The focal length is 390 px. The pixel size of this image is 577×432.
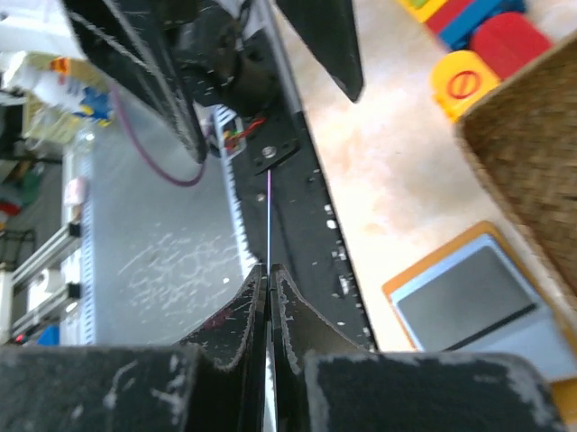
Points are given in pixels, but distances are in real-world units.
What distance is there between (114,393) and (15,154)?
275.9 cm

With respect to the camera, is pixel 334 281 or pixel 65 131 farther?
pixel 65 131

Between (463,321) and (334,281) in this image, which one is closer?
(463,321)

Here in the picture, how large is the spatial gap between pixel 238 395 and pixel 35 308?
0.846 meters

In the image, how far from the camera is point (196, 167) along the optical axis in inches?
21.47

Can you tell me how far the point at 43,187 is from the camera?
3248 mm

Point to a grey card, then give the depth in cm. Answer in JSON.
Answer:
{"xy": [464, 295], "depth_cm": 29.3}

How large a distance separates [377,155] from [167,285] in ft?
1.086

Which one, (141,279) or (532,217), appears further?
(141,279)

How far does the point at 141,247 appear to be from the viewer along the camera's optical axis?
0.587m

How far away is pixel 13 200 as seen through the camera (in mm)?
3384

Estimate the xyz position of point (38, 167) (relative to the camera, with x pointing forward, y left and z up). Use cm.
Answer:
(339.9, 222.6, 42.9)

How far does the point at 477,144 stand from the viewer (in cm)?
29.6

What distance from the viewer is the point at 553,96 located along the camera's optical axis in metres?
0.279

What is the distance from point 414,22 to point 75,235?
65.9cm

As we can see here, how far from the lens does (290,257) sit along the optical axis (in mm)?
412

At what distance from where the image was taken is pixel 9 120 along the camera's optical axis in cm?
216.0

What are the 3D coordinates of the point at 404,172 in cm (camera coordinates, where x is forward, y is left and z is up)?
(35.5, -10.5, 4.0)
